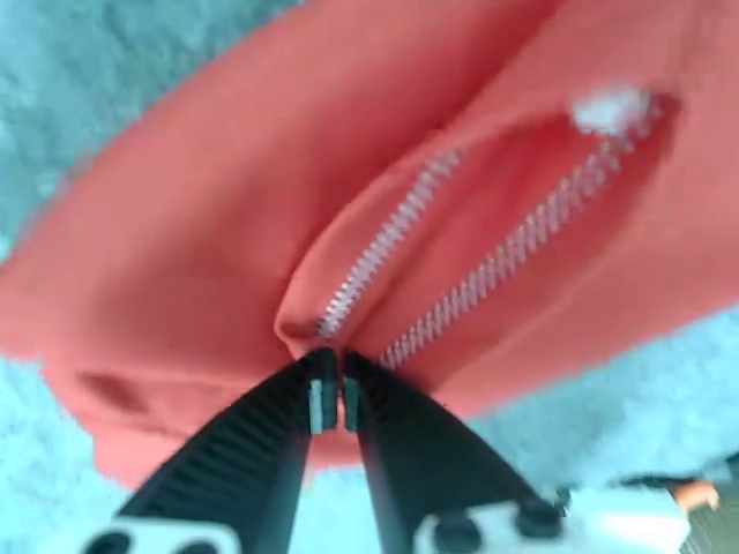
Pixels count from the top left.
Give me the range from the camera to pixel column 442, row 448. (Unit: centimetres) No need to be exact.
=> Approx. 10 centimeters
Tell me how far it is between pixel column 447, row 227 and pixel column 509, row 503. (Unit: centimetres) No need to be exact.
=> Approx. 6 centimeters
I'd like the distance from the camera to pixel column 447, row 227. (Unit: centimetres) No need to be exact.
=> Approx. 12 centimeters
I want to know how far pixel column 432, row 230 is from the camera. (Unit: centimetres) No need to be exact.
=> Approx. 12 centimeters
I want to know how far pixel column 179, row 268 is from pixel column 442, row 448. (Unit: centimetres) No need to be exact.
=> Approx. 6 centimeters
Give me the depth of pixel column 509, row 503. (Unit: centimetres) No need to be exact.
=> Approx. 8 centimeters
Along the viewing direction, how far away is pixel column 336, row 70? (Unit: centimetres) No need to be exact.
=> Approx. 10 centimeters
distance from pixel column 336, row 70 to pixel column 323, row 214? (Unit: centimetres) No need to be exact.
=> Approx. 3 centimeters
